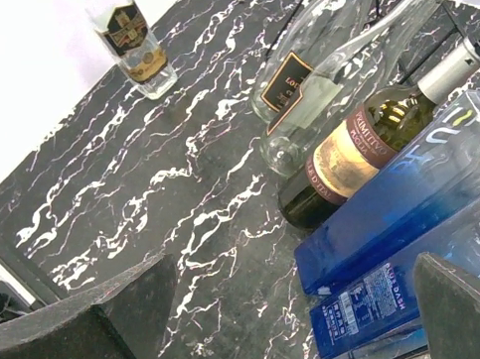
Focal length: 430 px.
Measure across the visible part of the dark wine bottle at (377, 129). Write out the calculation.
Physical size ≈ 27.8 cm
Edge pixels: (285, 218), (470, 40)
Size in the image = √((470 − 285)² + (218 − 40)²) = 257 px
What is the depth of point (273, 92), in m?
0.561
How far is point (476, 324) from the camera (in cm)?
9.8
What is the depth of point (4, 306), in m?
0.496
